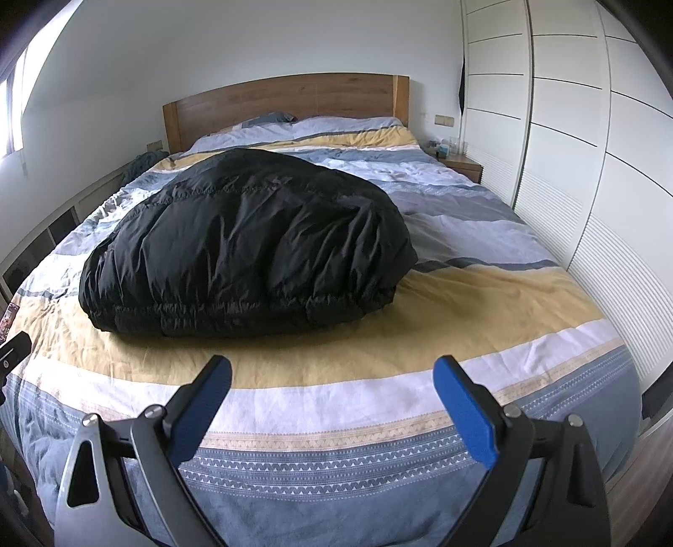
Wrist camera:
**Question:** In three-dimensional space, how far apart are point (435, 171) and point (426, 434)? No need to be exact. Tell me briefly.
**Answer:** The distance is about 96 centimeters.

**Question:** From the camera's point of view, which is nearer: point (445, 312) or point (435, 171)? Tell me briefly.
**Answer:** The closer one is point (445, 312).

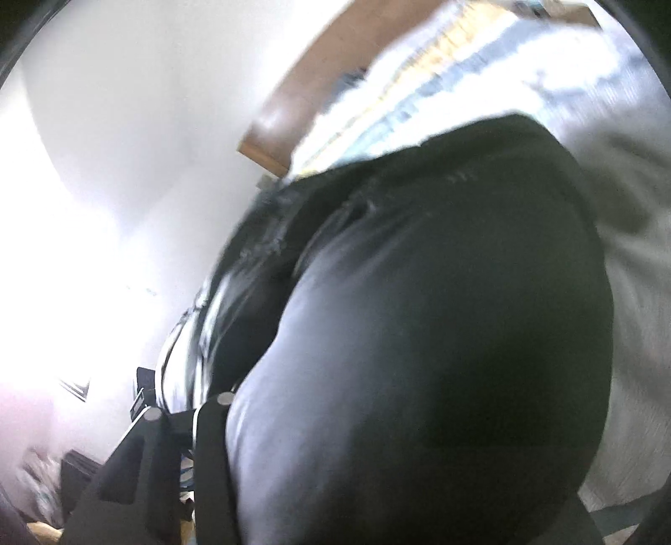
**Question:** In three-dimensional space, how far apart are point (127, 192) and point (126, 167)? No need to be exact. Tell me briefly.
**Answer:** The distance is about 19 centimeters.

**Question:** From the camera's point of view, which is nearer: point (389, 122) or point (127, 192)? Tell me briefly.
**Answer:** The closer one is point (389, 122).

